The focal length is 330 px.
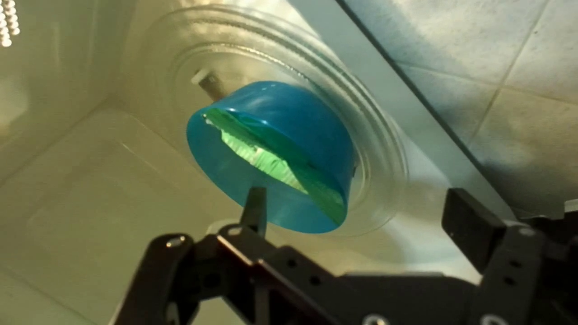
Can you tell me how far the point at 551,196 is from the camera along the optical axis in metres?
0.247

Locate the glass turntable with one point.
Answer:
[384,136]

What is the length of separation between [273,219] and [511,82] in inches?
7.19

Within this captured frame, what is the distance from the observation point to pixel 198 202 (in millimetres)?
398

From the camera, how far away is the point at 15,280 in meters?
0.285

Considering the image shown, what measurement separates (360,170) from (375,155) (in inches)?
0.92

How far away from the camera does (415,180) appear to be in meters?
0.237

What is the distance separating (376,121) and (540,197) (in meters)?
0.150

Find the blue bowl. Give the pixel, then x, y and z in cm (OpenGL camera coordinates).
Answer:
(293, 115), at (0.1, 2.8, -18.9)

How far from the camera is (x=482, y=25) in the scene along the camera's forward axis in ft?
0.621

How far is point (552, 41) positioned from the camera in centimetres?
17.9

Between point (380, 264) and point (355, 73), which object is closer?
point (355, 73)

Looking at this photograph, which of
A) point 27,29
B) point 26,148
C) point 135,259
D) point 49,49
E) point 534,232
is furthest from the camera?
point 135,259

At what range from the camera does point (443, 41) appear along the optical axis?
0.678 ft

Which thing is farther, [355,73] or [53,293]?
[53,293]

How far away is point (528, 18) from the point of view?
177 millimetres

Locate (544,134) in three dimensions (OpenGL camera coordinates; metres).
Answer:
(0.167, 0.019, -0.219)

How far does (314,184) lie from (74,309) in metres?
0.270

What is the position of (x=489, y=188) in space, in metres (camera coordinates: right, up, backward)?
(0.147, -0.019, -0.247)
